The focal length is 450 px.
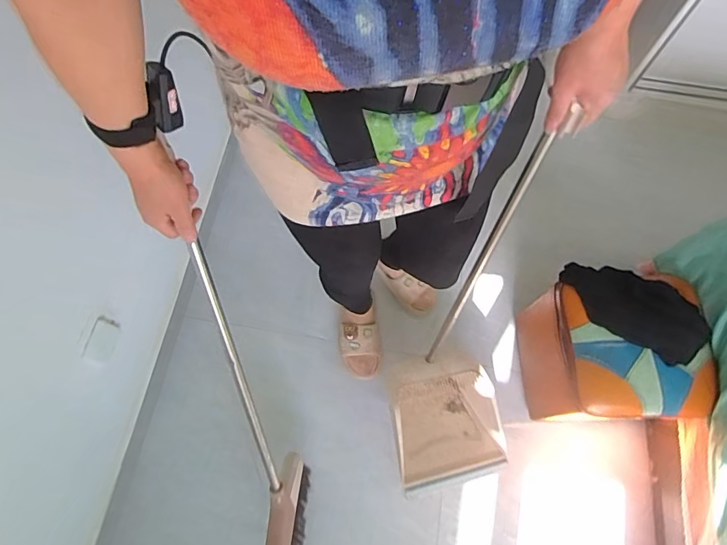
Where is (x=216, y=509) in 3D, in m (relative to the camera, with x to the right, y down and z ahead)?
(-0.390, 0.628, 1.185)

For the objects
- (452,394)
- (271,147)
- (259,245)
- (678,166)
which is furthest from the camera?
(678,166)

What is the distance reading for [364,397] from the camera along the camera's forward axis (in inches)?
51.28

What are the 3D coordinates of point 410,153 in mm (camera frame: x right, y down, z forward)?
(44, -111, 417)

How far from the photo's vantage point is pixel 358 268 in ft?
2.527

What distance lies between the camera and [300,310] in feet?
4.295

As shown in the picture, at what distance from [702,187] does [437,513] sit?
155.5 cm

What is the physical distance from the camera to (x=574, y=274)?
1.012 m

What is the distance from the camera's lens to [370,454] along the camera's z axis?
124.8cm

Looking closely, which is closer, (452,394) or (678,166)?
(452,394)

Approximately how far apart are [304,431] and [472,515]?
19.16 inches

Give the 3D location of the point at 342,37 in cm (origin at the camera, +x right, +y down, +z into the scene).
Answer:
(-1.0, -11.3, 21.4)

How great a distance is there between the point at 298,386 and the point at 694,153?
5.565ft

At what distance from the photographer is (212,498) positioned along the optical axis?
1.194 metres

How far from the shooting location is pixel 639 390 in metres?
0.898

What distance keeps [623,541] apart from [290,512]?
87.1 centimetres

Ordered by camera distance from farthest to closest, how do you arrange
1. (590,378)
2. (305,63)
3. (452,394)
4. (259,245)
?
(259,245) → (452,394) → (590,378) → (305,63)

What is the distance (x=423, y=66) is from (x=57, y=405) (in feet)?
3.020

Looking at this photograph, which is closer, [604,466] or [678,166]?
[604,466]

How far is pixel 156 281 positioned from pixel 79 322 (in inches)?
9.16

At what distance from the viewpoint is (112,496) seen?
3.534 ft

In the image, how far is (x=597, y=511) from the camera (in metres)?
1.205

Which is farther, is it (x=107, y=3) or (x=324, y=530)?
(x=324, y=530)
